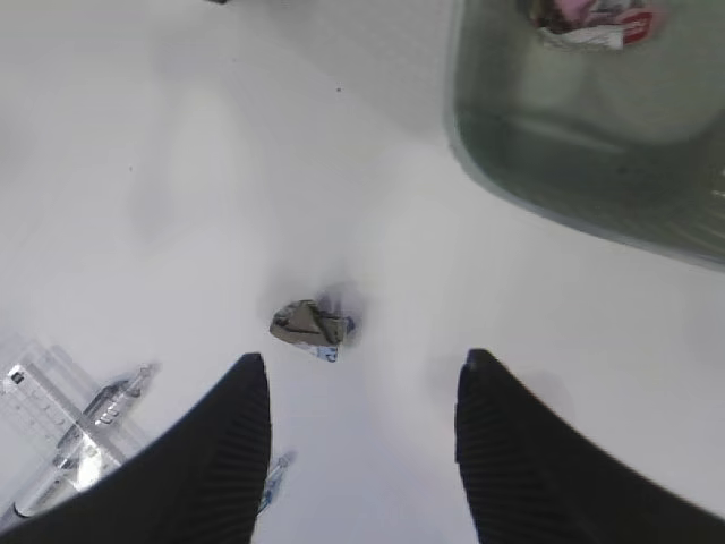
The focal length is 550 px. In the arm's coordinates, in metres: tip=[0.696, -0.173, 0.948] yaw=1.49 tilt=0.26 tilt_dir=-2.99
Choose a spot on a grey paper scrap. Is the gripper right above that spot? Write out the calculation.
Grey paper scrap: pixel (308, 324)
Going straight down, the gripper lands at: (372, 249)
Gap right in the picture ~ -0.029 m
Gap up in the picture ~ -0.031 m
Picture right, in the arm's axes = (cos(yaw), sin(yaw)) = (cos(1.49), sin(1.49)) = (0.081, 0.997)
Picture up, in the arm's axes = (-sin(yaw), cos(yaw)) = (-0.997, 0.081)
Move = gap right * picture right + gap up * picture up = -0.029 * (0.081, 0.997) + (-0.031) * (-0.997, 0.081) = (0.029, -0.031) m
Target = tip + move = (0.696, -0.173) + (0.029, -0.031) = (0.725, -0.204) m
Length of the move = sqrt(0.029**2 + (-0.031)**2) = 0.042 m
Lined up (within 0.02 m)? 0.042 >= 0.02, so no
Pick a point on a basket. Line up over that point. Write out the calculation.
Basket: pixel (589, 149)
Going straight down, the gripper lands at: (372, 249)
Gap right in the picture ~ 0.102 m
Gap up in the picture ~ 0.047 m
Picture right, in the arm's axes = (cos(yaw), sin(yaw)) = (cos(1.49), sin(1.49)) = (0.081, 0.997)
Picture up, in the arm's axes = (-sin(yaw), cos(yaw)) = (-0.997, 0.081)
Move = gap right * picture right + gap up * picture up = 0.102 * (0.081, 0.997) + 0.047 * (-0.997, 0.081) = (-0.039, 0.106) m
Target = tip + move = (0.696, -0.173) + (-0.039, 0.106) = (0.657, -0.067) m
Length of the move = sqrt((-0.039)**2 + 0.106**2) = 0.113 m
Lined up before moving (within 0.02 m)? 0.113 >= 0.02, so no
